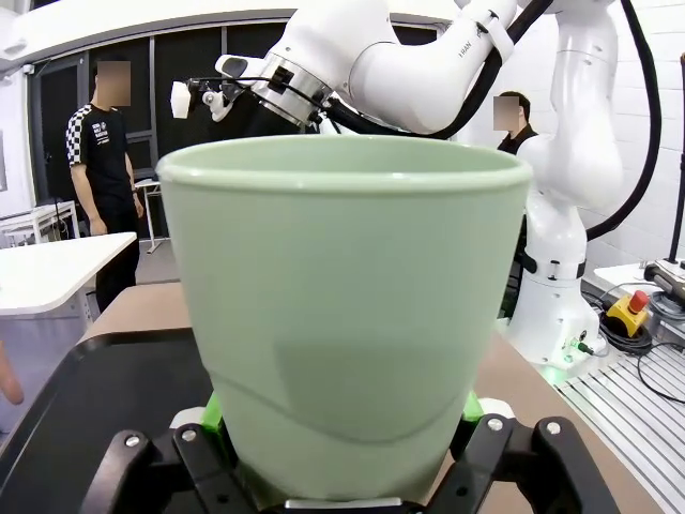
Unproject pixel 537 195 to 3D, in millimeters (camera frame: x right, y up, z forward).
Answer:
(331, 116, 591)

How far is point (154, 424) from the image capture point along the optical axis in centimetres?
32.4

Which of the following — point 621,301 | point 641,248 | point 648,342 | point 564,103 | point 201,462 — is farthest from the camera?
point 641,248

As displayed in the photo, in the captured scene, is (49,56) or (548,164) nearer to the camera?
(548,164)

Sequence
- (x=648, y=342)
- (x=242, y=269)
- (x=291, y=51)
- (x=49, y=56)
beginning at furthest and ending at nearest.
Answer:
1. (x=49, y=56)
2. (x=648, y=342)
3. (x=291, y=51)
4. (x=242, y=269)

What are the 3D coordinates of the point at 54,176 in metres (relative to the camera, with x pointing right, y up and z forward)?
(-3.536, 1.079, 3.743)

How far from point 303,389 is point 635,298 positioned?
0.862 m

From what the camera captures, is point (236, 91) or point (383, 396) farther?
point (236, 91)

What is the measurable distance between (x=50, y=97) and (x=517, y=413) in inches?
218.89

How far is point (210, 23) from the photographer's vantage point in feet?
12.166

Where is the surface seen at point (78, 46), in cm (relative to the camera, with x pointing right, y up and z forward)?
(-327.0, 270.0, 345.2)

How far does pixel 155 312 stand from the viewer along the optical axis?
576mm

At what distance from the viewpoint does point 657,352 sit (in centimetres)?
60.8

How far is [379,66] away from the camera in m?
0.369

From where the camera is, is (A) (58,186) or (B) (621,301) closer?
(B) (621,301)

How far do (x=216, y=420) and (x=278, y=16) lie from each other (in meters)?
4.765

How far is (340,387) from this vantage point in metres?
0.069

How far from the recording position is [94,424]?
31.3 cm

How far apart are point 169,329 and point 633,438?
2.287 ft

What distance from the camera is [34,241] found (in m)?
2.710

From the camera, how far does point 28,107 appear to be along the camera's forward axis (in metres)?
3.554

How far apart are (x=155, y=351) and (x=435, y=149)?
45.8 cm

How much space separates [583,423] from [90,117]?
212.6 centimetres
